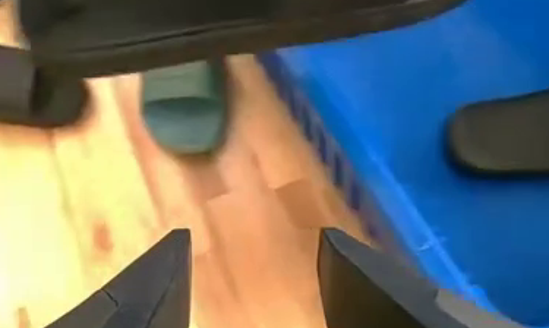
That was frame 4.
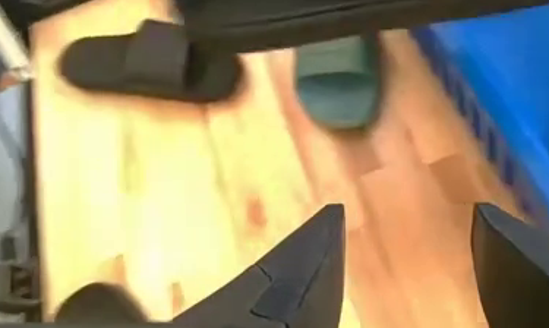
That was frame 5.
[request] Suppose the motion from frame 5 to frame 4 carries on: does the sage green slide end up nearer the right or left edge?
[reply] Left
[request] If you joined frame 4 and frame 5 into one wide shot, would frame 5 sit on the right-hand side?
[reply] No
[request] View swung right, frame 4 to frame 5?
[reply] No
